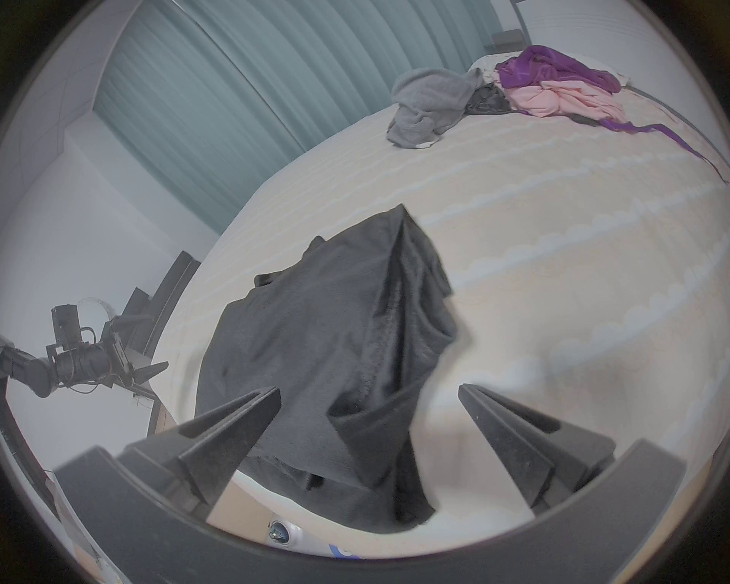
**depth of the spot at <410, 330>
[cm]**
Roughly 12.3 centimeters

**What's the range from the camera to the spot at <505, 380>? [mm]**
Roughly 88 millimeters

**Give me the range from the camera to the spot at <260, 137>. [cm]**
Roughly 122.2 centimeters

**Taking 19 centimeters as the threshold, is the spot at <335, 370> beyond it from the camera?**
No

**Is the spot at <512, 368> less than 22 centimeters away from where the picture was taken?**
Yes

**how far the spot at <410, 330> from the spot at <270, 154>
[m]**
Roughly 1.902 meters

